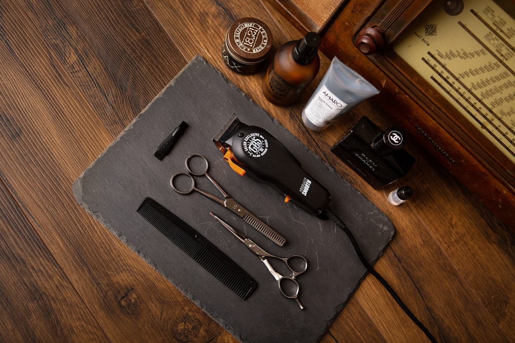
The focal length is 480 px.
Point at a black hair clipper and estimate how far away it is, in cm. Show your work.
Pixel: (270, 164)
Edge pixels: (221, 128), (326, 206)
Size in the image = sqrt((326 - 221)^2 + (206 - 128)^2) = 131 px
Real size ≈ 16.7 cm
Depth = focal length * real size / size in the image = 480 * 16.7 / 131 = 61.2 cm
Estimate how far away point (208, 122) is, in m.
0.659
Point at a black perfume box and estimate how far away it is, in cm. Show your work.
Pixel: (374, 152)
Edge pixels: (343, 136), (408, 170)
Size in the image = sqrt((408 - 343)^2 + (170 - 136)^2) = 73 px
Real size ≈ 9.6 cm
Depth = focal length * real size / size in the image = 480 * 9.6 / 73 = 63.1 cm
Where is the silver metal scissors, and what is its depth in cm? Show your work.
Pixel: (225, 201)
Edge pixels: (181, 172), (283, 243)
Size in the image = sqrt((283 - 181)^2 + (243 - 172)^2) = 124 px
Real size ≈ 16.8 cm
Depth = focal length * real size / size in the image = 480 * 16.8 / 124 = 65.0 cm
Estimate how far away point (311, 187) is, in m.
0.620
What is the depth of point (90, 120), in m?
0.654
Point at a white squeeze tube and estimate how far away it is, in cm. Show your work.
Pixel: (336, 95)
Edge pixels: (305, 124), (359, 74)
Size in the image = sqrt((359 - 305)^2 + (124 - 74)^2) = 74 px
Real size ≈ 9.0 cm
Depth = focal length * real size / size in the image = 480 * 9.0 / 74 = 58.4 cm
